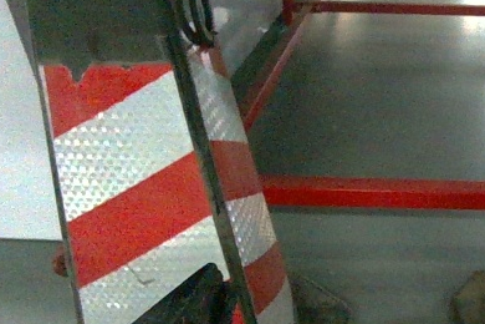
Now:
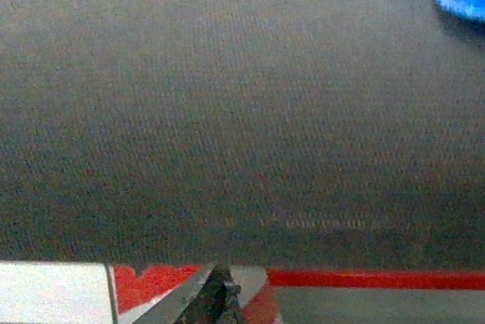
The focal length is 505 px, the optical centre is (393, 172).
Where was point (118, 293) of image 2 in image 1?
[53, 110]
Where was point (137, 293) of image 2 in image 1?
[77, 106]
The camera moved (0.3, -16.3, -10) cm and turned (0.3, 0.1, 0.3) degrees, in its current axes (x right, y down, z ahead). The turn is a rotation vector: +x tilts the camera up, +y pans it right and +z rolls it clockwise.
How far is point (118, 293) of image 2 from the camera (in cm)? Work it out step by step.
Match in image 1: (53, 110)
Lens distortion: small
Without the rotation = (53, 110) rotated by (-0.3, -0.1, -0.3) degrees = (52, 114)
Disparity in y = 114 - 293 = -179 px
Pixels from centre = 114 - 172 = -58 px
Depth = (focal length * move down - pixels from centre * move ahead) / disparity = (505 * (-16.3) - (-58) * (-10)) / (-179) = (-8231.5 - 580) / (-179) = -8811.5 / (-179) = 49.2 cm
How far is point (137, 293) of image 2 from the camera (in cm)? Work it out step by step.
Match in image 1: (77, 106)
Lens distortion: small
Without the rotation = (77, 106) rotated by (-0.3, -0.1, -0.3) degrees = (76, 110)
Disparity in y = 110 - 293 = -183 px
Pixels from centre = 110 - 172 = -62 px
Depth = (focal length * move down - pixels from centre * move ahead) / disparity = (505 * (-16.3) - (-62) * (-10)) / (-183) = (-8231.5 - 620) / (-183) = -8851.5 / (-183) = 48.4 cm
